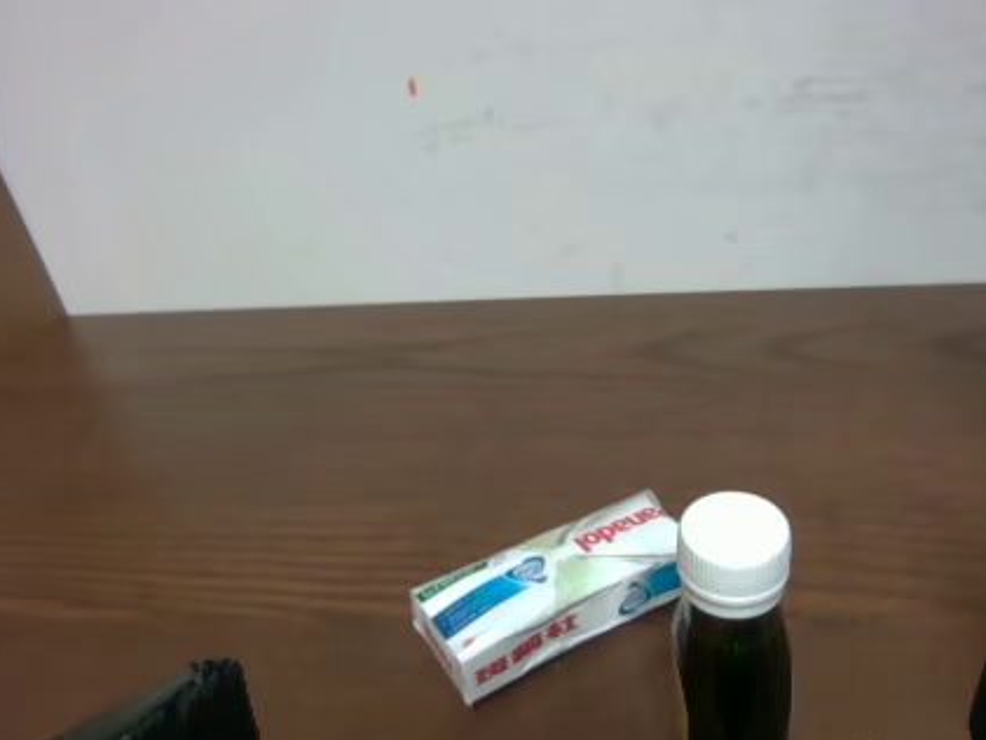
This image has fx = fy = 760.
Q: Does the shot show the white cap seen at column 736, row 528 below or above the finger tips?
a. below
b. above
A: b. above
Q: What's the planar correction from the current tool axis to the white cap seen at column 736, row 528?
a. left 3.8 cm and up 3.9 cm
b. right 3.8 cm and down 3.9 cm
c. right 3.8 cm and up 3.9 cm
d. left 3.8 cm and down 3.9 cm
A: b. right 3.8 cm and down 3.9 cm
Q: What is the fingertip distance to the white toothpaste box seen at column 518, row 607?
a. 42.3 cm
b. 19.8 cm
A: b. 19.8 cm
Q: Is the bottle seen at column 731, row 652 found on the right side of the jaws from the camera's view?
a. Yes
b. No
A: a. Yes
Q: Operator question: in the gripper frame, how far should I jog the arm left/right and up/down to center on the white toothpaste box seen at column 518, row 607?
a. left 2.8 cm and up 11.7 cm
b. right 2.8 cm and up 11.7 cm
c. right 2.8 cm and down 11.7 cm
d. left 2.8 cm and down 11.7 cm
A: d. left 2.8 cm and down 11.7 cm
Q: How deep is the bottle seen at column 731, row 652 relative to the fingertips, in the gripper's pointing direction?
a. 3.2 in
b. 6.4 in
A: a. 3.2 in
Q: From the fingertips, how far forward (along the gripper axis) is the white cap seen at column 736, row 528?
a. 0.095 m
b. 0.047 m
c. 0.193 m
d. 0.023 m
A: a. 0.095 m
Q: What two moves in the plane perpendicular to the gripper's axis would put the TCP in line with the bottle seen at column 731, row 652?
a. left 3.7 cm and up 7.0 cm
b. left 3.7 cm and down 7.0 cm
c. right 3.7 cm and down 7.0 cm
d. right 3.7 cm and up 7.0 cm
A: c. right 3.7 cm and down 7.0 cm
